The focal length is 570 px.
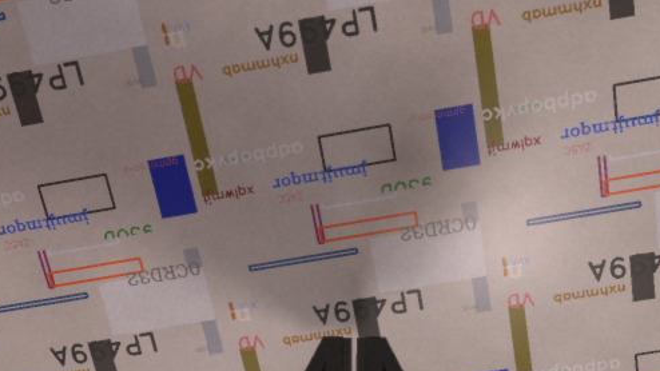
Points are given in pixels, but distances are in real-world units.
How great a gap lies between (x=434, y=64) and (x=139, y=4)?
67mm

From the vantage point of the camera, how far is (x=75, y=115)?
5.28 inches

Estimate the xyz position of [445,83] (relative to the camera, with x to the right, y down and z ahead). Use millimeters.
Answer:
(26, -23, 128)

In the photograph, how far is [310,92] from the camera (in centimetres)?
13.0

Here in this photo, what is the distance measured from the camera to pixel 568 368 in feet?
0.467

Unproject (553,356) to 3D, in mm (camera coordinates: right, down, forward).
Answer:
(56, 43, 142)

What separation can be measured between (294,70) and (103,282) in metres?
0.071

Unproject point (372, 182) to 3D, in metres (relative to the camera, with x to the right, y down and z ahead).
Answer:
(0.010, -0.001, 0.134)

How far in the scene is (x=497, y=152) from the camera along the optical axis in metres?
0.131

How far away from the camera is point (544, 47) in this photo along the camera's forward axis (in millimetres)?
125

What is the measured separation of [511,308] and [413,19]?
7.4 cm

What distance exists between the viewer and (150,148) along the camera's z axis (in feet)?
0.442

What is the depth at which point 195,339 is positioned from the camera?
14.6cm

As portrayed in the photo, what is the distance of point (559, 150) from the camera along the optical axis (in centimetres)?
13.0

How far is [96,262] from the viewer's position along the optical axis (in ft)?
0.467
